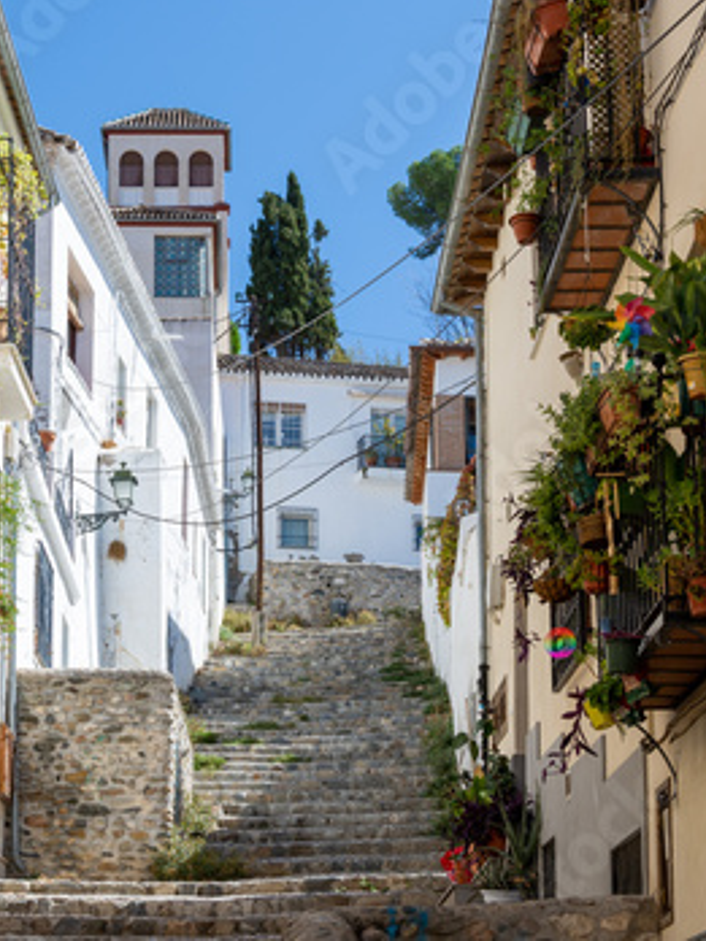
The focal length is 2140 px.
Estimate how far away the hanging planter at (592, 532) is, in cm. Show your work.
Edge pixels: (594, 511), (593, 549)
Physical size ≈ 19.5 cm
Apparent size = sqrt((594 - 593)^2 + (549 - 511)^2) = 38 px
Distance from the camera = focal length * physical size / apparent size = 2140 * 19.5 / 38 = 1098.2 cm
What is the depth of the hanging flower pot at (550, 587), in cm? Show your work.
Edge pixels: (533, 588), (571, 588)
Physical size ≈ 21.4 cm
Apparent size = 571 - 533 = 38 px
Distance from the camera = focal length * physical size / apparent size = 2140 * 21.4 / 38 = 1205.2 cm
